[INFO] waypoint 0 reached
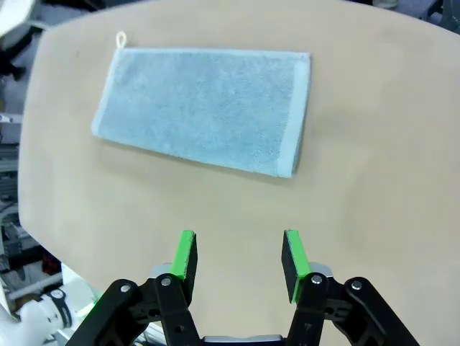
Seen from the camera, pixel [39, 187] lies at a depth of 54.9 cm.
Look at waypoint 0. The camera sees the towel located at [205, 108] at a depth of 36.5 cm.
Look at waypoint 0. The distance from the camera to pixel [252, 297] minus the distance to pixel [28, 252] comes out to -113.7 cm.
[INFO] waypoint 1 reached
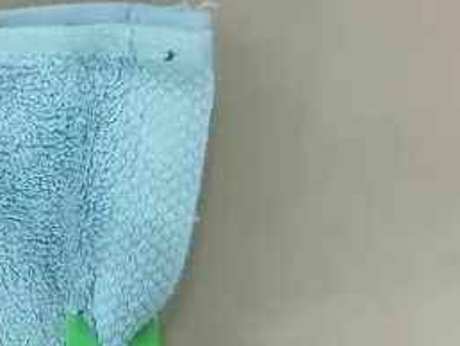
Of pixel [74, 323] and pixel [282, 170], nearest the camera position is pixel [74, 323].
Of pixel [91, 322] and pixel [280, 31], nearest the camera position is pixel [91, 322].
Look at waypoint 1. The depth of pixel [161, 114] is 12.7 cm.
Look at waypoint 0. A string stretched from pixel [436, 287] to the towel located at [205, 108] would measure 42.7 cm.
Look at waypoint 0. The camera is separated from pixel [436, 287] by 26.0 cm.
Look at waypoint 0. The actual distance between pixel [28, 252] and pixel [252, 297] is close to 197.4 cm.
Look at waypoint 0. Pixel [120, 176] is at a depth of 43.3 cm.
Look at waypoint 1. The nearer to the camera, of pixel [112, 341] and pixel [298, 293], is pixel [112, 341].
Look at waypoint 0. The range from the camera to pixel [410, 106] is 26.8 cm.
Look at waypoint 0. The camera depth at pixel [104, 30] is 43.5 cm.
